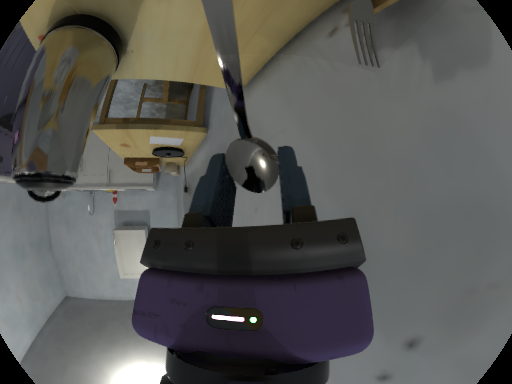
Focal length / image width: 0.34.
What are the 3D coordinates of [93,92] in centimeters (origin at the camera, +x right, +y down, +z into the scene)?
(-20.9, -12.8, 13.1)

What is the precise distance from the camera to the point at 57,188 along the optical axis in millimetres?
116

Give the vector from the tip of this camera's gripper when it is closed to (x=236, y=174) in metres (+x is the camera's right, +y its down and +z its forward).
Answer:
(-0.014, 0.004, 0.000)

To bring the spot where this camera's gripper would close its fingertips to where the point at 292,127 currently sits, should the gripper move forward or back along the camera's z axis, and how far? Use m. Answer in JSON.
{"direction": "forward", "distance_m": 0.086}

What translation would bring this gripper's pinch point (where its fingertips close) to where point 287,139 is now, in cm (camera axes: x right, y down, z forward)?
(4.3, -5.3, 9.6)

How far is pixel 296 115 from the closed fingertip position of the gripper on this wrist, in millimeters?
124

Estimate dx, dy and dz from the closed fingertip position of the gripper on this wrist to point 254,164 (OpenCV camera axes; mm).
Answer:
(0, -3, -2)

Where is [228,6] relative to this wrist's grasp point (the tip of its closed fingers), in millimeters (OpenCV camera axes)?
(-11, -63, -86)

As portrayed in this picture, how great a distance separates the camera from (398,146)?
0.334 feet

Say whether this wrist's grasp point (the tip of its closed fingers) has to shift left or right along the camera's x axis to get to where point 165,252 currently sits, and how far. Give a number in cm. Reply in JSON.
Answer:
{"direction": "left", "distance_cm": 3.8}

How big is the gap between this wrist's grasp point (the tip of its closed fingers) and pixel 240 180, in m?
0.014

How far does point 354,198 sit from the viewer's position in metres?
0.142

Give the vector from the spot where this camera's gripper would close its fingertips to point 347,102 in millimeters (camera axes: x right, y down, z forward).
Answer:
(90, -70, 10)

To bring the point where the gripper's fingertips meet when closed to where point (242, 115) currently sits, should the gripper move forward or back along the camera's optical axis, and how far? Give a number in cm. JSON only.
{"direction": "back", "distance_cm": 4.3}

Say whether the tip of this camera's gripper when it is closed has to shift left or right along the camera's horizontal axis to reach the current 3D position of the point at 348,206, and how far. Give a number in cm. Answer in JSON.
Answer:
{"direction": "right", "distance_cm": 8.6}

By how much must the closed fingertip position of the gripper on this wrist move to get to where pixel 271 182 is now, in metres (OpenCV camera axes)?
(0.013, 0.010, 0.002)

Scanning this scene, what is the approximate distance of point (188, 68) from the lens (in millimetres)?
258

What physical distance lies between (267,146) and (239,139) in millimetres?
18

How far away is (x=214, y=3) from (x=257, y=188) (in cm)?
12.7
